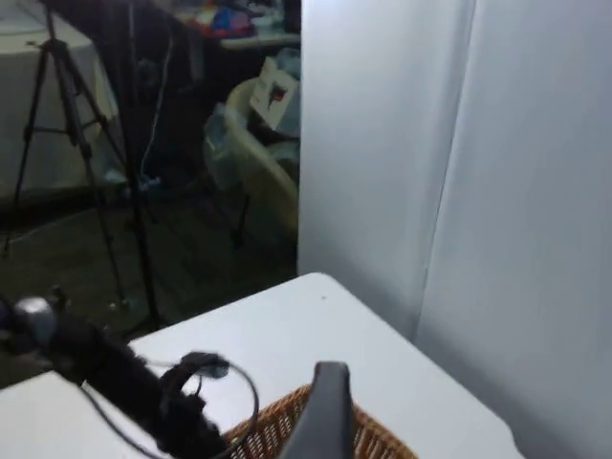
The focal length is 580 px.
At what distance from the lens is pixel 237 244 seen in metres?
2.754

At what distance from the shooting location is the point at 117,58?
1716 millimetres

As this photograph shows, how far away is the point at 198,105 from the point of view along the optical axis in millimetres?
3250

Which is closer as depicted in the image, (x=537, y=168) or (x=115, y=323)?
(x=537, y=168)

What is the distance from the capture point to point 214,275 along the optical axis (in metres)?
2.533

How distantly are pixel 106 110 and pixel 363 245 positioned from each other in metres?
1.779

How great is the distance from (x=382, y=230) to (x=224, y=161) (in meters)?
1.248

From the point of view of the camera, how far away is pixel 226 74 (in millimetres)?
3093

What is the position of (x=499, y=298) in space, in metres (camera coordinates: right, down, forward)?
(0.307, 0.083, 0.923)

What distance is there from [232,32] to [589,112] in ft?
7.792

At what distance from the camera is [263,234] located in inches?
111.58

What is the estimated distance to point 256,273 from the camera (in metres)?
2.563

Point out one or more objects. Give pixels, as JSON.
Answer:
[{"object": "tripod", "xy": [67, 124]}]

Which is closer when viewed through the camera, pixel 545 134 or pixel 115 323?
pixel 545 134

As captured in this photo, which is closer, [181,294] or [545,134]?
[545,134]

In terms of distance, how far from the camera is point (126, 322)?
7.388 feet

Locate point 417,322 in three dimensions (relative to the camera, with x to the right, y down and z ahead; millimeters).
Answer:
(217, 148, 1127)

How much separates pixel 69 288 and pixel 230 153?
87.9cm
